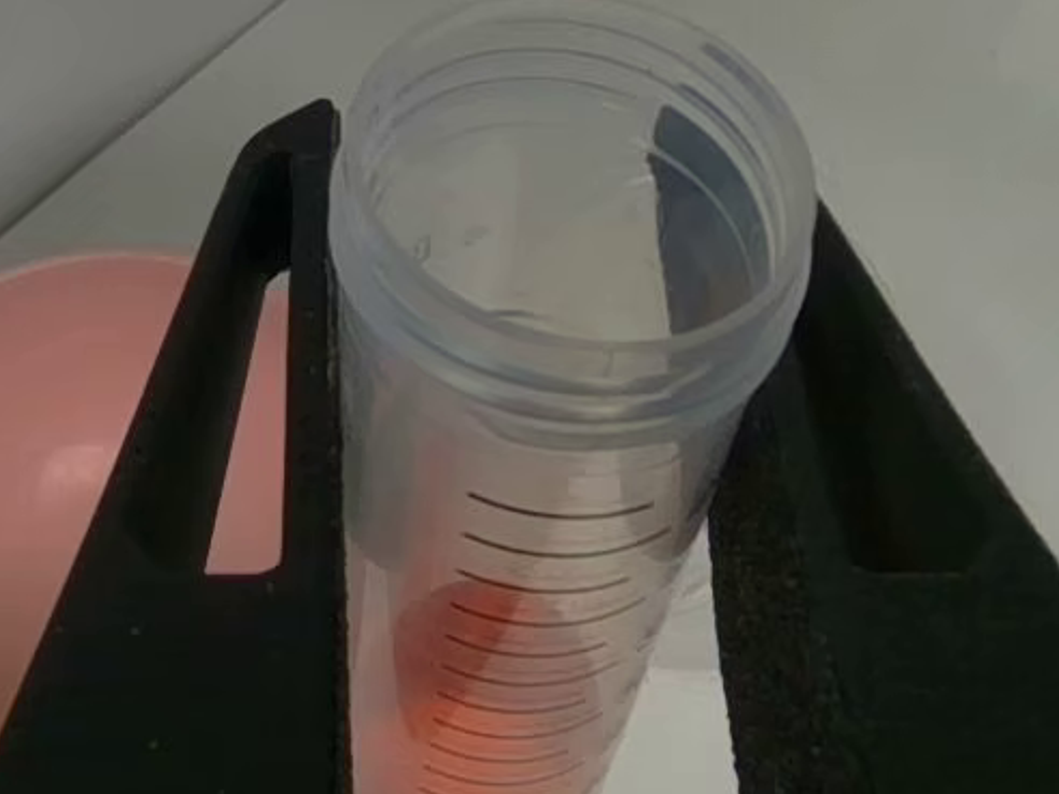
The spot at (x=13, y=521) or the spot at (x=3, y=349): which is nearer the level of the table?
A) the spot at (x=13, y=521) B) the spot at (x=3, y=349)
A)
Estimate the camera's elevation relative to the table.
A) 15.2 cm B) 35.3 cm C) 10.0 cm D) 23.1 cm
B)
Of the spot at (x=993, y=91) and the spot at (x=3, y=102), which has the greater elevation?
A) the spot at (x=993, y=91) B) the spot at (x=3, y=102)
B)
